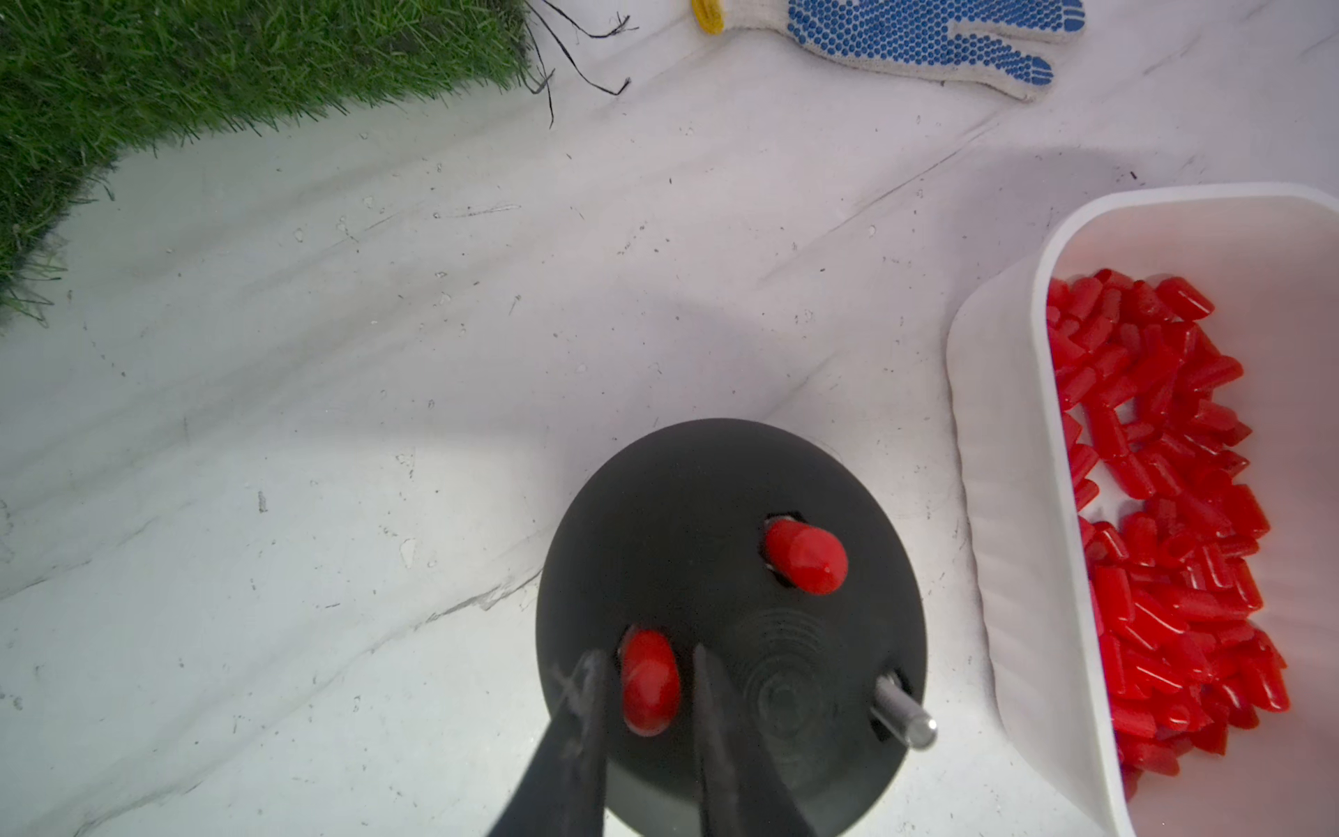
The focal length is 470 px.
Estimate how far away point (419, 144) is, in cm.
22.1
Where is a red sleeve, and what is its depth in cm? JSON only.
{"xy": [649, 685], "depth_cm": 8.8}
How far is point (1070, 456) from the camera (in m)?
0.23
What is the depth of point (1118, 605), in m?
0.21
